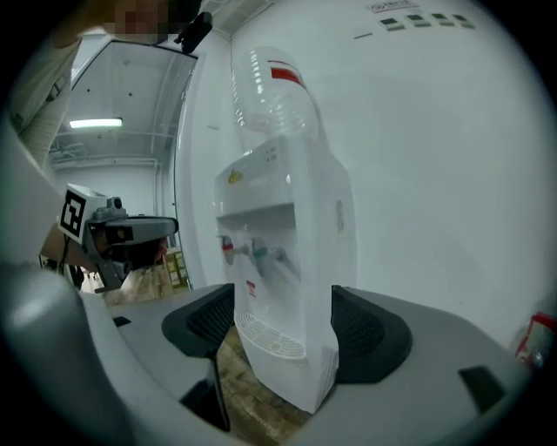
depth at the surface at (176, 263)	143.4 cm
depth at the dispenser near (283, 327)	25.7 cm
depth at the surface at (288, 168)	16.4 cm
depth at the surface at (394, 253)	29.1 cm
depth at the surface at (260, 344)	23.3 cm
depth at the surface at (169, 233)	16.5 cm
